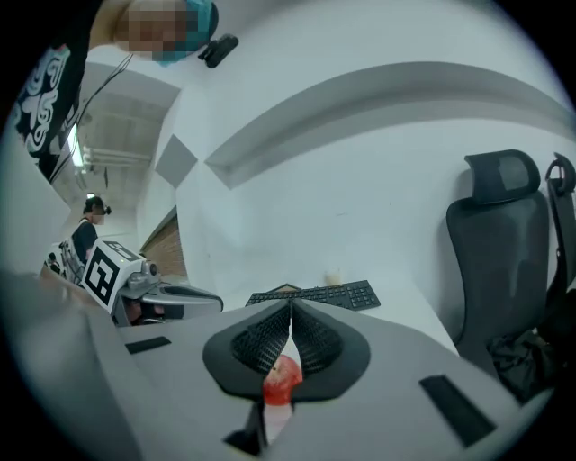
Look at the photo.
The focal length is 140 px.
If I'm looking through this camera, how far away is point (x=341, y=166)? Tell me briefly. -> It's 47.7 centimeters away.
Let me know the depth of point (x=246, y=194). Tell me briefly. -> 70.9 centimeters or so.
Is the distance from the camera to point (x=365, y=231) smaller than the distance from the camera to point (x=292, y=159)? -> yes
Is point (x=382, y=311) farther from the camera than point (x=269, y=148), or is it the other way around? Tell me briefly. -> point (x=269, y=148)
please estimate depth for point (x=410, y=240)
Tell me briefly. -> Approximately 38.3 centimeters.
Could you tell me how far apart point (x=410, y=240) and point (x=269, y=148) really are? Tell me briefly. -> It comes to 72.8 centimeters.
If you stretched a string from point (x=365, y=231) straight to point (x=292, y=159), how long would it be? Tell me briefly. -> The distance is about 42.7 centimeters.
